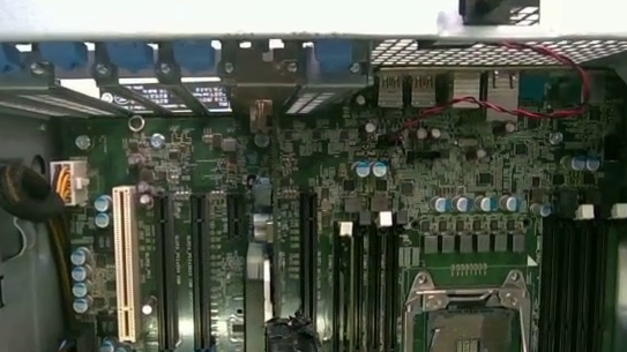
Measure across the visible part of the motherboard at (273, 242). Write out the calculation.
Real size ≈ 27.4 cm
Endpoints: (72, 242), (543, 242)
Size in pixels = 543 - 72 = 471 px
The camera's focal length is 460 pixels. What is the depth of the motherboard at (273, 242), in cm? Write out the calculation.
Depth = focal length × real size / size in pixels = 460 × 27.4 / 471 = 26.8 cm
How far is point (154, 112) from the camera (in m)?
0.24
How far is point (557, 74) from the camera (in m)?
0.24
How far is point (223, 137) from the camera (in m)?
0.26
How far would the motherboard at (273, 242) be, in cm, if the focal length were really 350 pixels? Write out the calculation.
Depth = focal length × real size / size in pixels = 350 × 27.4 / 471 = 20.4 cm
